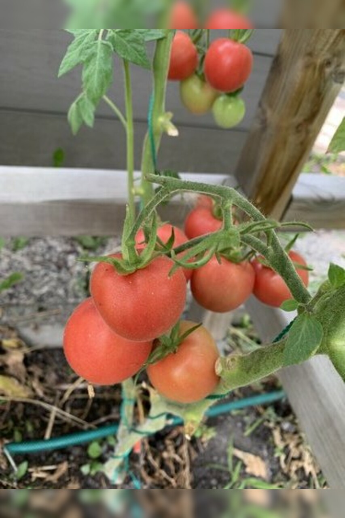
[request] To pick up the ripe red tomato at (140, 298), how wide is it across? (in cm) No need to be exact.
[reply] 7 cm.
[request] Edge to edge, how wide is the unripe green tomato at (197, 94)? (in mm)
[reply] 44 mm.
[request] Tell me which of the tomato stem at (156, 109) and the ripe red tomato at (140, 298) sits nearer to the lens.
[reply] The ripe red tomato.
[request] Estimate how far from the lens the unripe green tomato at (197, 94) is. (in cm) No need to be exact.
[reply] 93 cm.
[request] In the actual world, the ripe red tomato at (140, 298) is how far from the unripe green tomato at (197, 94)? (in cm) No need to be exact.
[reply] 37 cm.
